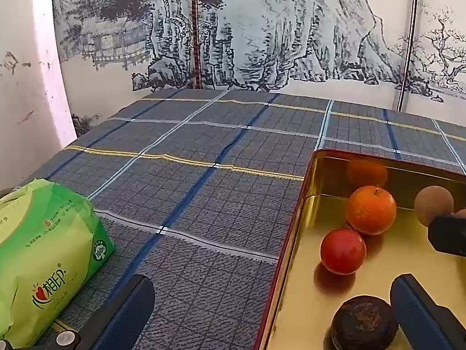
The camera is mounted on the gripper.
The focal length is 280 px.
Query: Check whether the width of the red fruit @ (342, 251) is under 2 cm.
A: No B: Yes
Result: A
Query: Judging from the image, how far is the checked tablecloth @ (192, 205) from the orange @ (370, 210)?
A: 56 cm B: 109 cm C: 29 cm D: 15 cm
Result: D
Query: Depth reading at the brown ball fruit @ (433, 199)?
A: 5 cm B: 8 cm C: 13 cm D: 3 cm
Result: C
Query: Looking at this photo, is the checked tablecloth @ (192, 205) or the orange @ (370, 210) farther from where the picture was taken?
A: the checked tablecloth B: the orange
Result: A
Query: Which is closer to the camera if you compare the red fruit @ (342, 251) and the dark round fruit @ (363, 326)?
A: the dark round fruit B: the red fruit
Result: A
